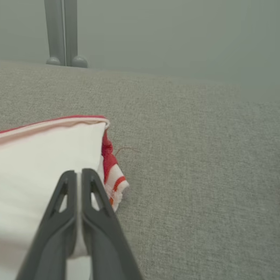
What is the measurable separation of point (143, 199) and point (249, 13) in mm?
549

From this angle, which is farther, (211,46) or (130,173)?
(211,46)

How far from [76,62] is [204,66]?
0.302 metres

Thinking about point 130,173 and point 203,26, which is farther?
point 203,26

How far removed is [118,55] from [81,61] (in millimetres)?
95

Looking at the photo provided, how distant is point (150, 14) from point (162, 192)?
513 millimetres

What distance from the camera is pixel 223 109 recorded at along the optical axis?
29.9 centimetres

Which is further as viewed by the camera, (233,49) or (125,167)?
(233,49)

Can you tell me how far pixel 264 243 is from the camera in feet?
0.591

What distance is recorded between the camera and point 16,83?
289 mm

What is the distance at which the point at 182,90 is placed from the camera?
329 mm

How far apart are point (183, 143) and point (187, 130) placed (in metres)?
0.020

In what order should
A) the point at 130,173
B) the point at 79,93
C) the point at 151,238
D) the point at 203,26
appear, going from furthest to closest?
the point at 203,26 → the point at 79,93 → the point at 130,173 → the point at 151,238

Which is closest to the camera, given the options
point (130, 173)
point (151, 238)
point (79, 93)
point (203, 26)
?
point (151, 238)

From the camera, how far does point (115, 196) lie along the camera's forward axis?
0.172 m

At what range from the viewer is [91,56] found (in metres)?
0.670

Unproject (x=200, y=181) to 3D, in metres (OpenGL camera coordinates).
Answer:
(0.043, -0.031, -0.210)

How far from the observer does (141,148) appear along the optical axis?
8.94 inches

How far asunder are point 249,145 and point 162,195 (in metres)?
0.103

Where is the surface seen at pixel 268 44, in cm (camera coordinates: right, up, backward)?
(25.7, 19.6, -63.8)

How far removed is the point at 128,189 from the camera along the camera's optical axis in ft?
0.627

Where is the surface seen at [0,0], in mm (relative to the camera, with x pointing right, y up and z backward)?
(-318, 330, -574)

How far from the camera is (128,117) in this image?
0.852ft
